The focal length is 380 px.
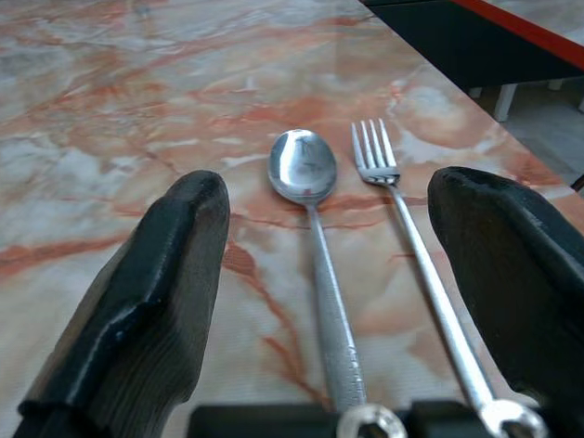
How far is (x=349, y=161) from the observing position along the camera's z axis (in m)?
0.230

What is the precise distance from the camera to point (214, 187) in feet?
0.294

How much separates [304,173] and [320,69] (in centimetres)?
20.8

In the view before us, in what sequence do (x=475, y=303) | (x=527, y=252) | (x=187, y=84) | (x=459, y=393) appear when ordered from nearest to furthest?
(x=527, y=252) < (x=475, y=303) < (x=459, y=393) < (x=187, y=84)

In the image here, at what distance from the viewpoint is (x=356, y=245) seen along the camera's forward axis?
0.556 feet

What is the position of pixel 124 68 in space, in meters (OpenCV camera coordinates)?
(-0.193, -0.175, 0.432)

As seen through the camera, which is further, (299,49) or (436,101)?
(299,49)

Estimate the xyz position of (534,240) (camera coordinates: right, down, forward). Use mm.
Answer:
(41, 4, 63)

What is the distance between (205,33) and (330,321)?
48.3 centimetres

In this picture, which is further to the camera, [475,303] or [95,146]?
[95,146]

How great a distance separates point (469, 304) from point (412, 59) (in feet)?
1.115

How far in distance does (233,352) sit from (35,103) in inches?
14.66

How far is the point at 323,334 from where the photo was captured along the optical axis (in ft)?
0.442

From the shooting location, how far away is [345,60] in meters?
0.386

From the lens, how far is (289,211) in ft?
0.639

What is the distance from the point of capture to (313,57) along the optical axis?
401 mm

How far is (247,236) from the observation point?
7.17 inches

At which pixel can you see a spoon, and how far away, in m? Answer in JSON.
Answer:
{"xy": [306, 183], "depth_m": 0.206}
